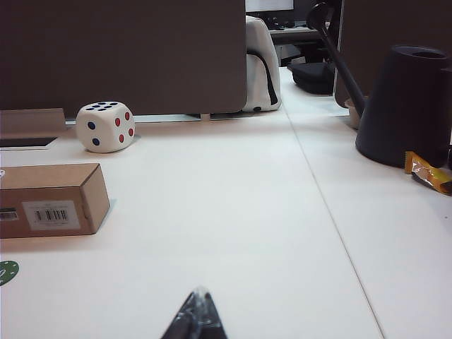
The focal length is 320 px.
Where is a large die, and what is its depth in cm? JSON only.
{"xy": [104, 123], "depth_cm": 59.1}
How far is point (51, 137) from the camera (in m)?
0.72
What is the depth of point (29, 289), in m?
0.32
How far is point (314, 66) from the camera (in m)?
1.06
